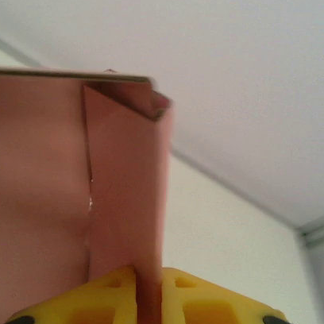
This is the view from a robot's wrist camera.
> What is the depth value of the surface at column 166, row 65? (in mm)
About 410 millimeters
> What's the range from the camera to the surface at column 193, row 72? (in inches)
About 16.3 inches
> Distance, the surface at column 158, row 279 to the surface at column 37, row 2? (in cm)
About 38.8 centimeters
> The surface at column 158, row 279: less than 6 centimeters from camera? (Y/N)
N
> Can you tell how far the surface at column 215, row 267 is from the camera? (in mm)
About 385 millimeters
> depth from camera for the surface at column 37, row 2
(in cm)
About 36.4 centimeters
